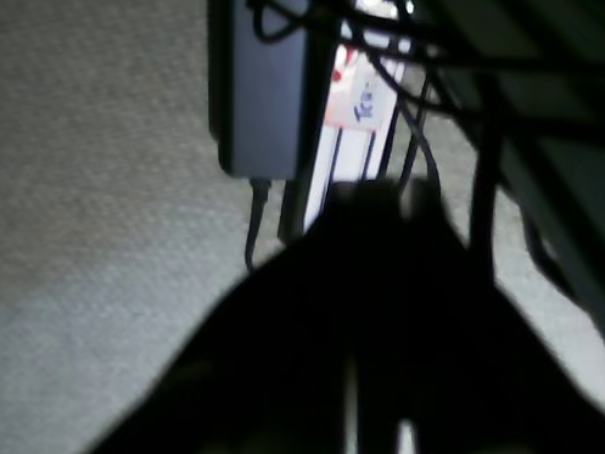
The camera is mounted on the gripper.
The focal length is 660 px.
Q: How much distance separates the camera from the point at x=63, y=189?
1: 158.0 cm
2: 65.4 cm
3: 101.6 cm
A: 2
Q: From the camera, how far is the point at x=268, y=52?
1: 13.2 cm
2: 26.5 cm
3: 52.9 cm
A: 3
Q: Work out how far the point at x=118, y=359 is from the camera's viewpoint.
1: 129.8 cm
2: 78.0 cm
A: 2
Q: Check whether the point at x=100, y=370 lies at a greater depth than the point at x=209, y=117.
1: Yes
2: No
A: 1
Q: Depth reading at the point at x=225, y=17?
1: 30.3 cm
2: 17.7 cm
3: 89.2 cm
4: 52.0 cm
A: 4
